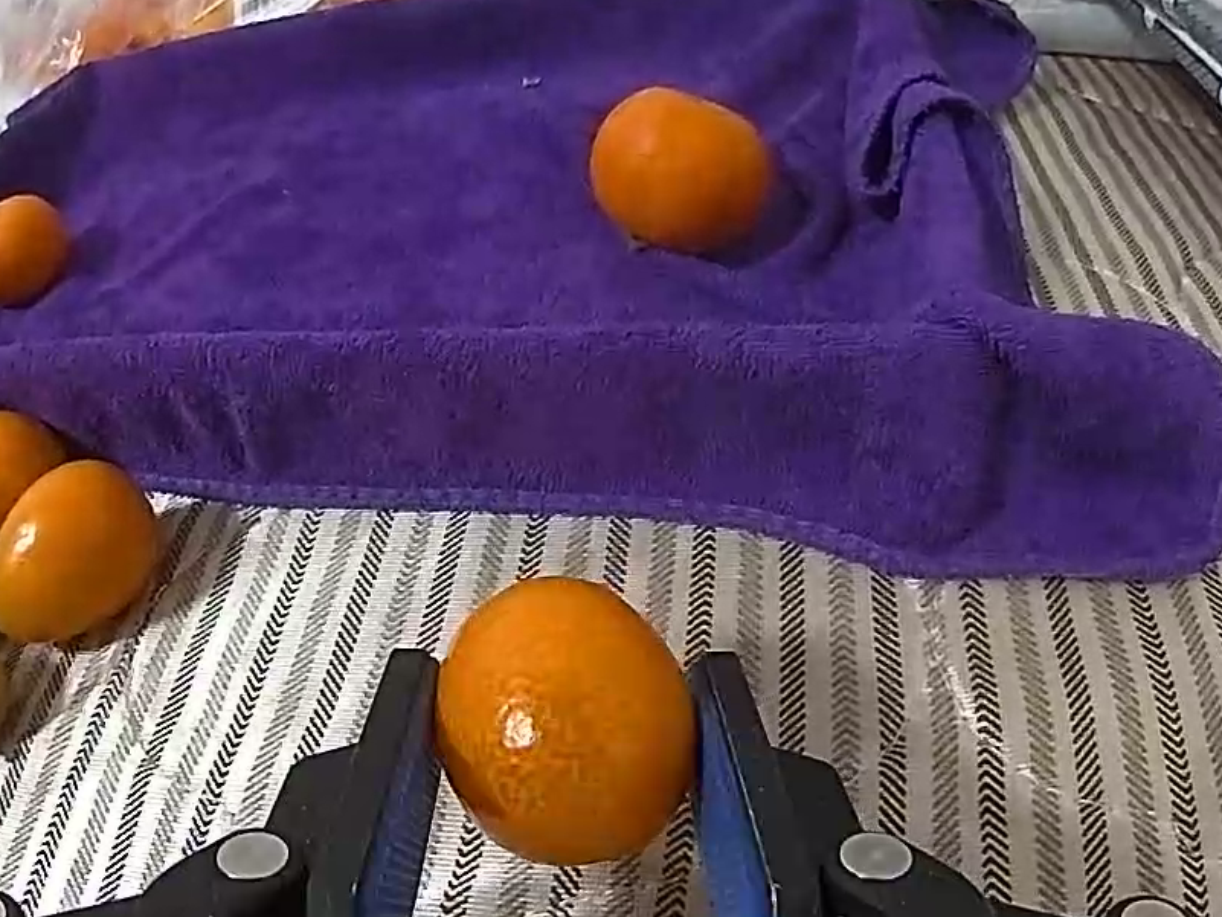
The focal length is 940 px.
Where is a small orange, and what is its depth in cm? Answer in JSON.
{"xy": [565, 719], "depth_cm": 10.0}
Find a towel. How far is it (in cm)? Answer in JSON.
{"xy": [345, 257], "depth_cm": 25.1}
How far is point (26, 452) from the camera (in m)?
0.186
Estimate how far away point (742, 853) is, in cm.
8.2
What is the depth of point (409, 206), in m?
0.264
